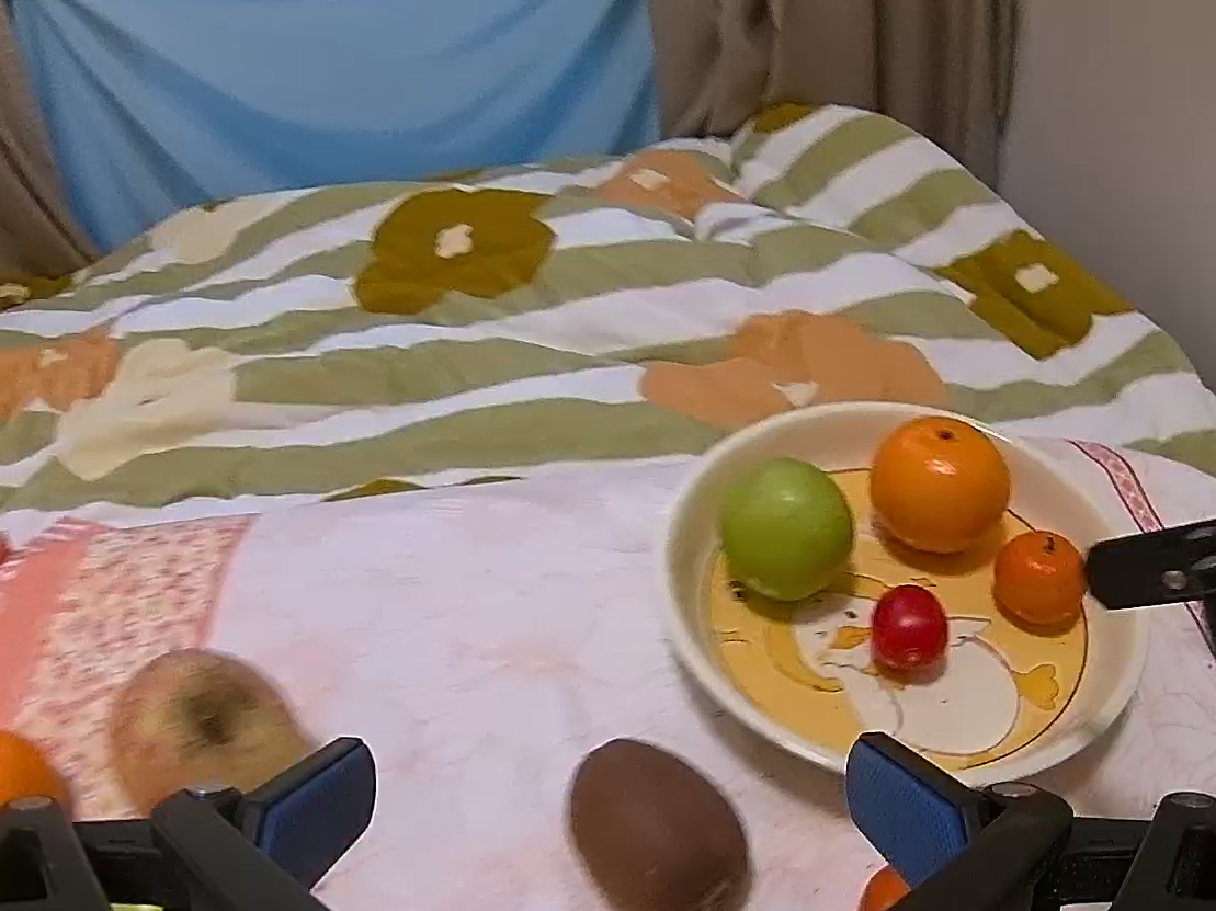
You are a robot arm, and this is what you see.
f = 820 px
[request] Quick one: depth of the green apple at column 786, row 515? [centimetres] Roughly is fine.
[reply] Around 30cm
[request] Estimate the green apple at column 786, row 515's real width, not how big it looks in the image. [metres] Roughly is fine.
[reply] Around 0.05m
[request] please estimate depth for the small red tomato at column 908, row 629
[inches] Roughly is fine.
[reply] Around 11in
